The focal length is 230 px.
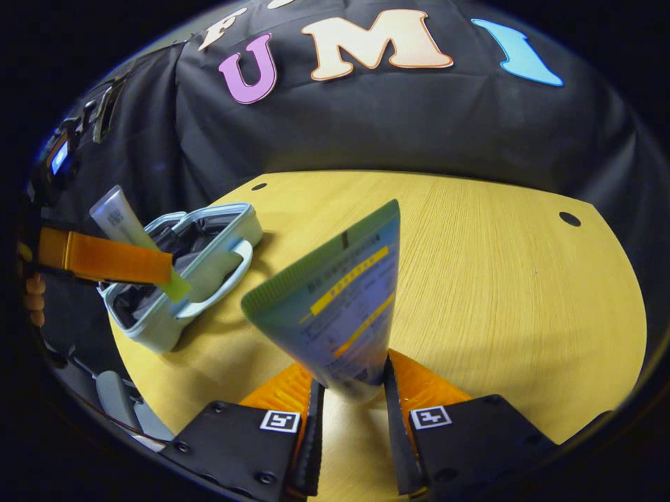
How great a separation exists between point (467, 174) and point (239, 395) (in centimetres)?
65.5

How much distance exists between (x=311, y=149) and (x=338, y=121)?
0.454 ft

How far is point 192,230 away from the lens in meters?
0.445

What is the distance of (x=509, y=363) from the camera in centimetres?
13.4

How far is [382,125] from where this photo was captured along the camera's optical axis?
48.1 cm

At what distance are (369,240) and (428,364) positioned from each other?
0.167 metres

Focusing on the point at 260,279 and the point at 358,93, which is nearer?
the point at 260,279

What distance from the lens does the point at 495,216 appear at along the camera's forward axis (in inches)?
12.61

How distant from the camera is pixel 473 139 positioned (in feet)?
1.285

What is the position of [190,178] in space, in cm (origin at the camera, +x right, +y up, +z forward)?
(-72.8, 41.7, 88.7)

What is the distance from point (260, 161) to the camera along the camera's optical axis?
74.3cm

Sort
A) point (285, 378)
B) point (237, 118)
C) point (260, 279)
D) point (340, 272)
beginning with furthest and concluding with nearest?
point (237, 118) → point (260, 279) → point (285, 378) → point (340, 272)

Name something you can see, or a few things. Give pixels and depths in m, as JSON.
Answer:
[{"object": "green-topped white tube", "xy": [335, 307], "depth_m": 0.070}, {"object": "suitcase", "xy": [189, 274], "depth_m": 0.260}, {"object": "round wooden table", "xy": [499, 293], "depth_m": 0.203}]

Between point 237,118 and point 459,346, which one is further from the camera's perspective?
point 237,118

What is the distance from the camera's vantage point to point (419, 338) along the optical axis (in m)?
0.192

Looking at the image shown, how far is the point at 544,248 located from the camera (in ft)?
0.752

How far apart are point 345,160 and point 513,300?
1.901 ft

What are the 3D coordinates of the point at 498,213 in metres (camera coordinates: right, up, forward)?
(0.296, 0.082, 0.324)
